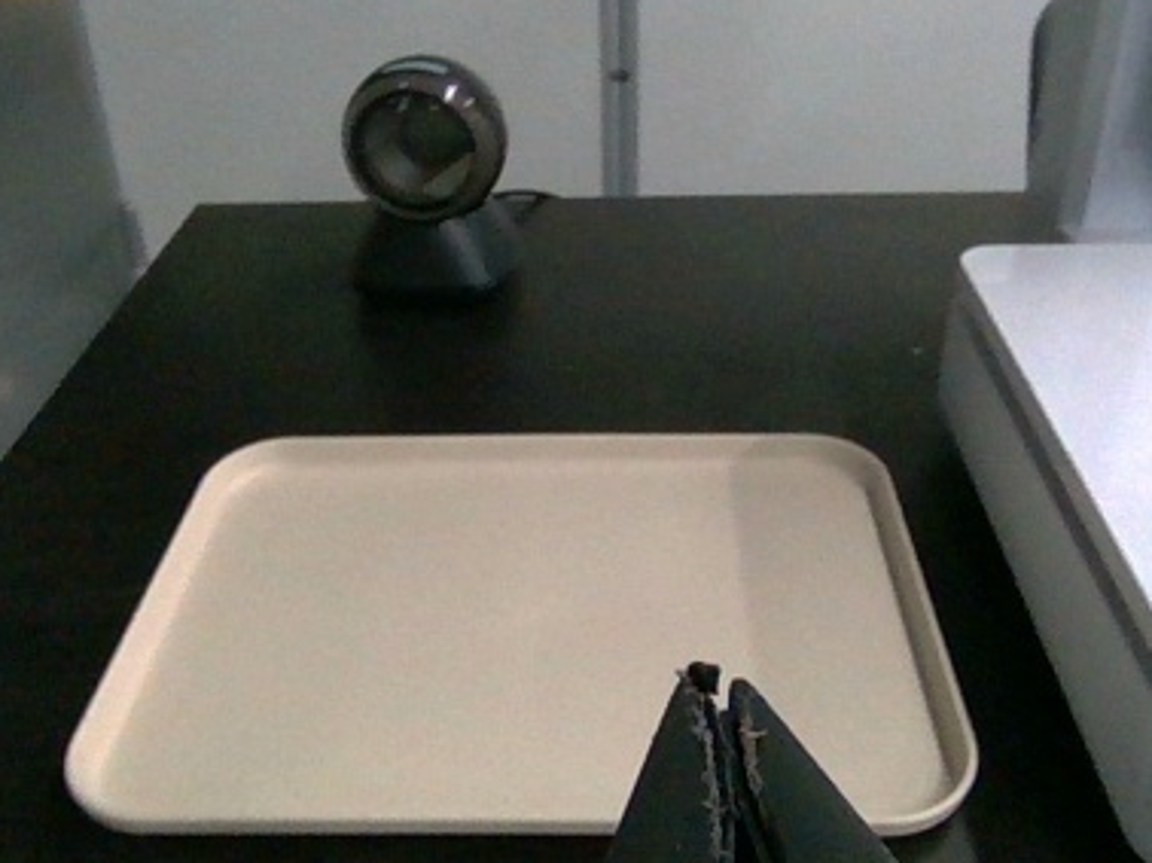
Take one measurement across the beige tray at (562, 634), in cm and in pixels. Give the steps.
Real size ≈ 30.1 cm
Edges: (127, 632), (937, 636)
Size in the image = √((937 − 127)² + (636 − 632)²) = 810 px
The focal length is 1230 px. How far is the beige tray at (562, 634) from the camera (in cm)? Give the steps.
Distance from the camera = focal length × real size / size in the image = 1230 × 30.1 / 810 = 45.7 cm
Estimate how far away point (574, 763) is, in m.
0.412
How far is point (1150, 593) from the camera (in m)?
0.348
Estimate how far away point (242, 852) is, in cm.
38.7
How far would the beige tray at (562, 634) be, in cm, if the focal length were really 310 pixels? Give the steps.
Distance from the camera = focal length × real size / size in the image = 310 × 30.1 / 810 = 11.5 cm
